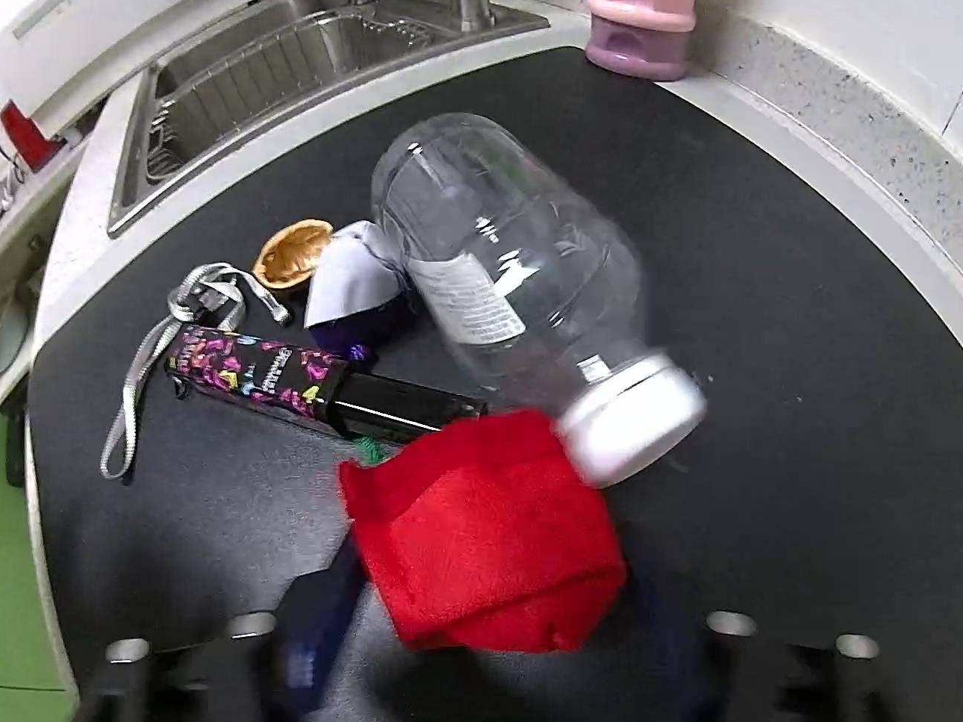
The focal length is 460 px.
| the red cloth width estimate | 49 millimeters |
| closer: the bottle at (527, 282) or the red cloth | the red cloth |
